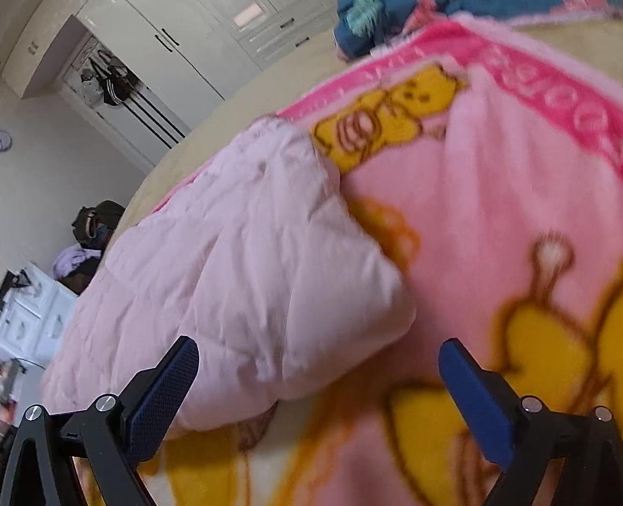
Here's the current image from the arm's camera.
the point at x=438, y=84 or the point at x=419, y=394 farther away: point at x=438, y=84
the point at x=216, y=34 distance to camera (mm): 1791
the point at x=359, y=128 depth (from camera) (mm): 341
estimated 3D distance, the point at x=359, y=128 to the point at x=216, y=34 (mm): 2284
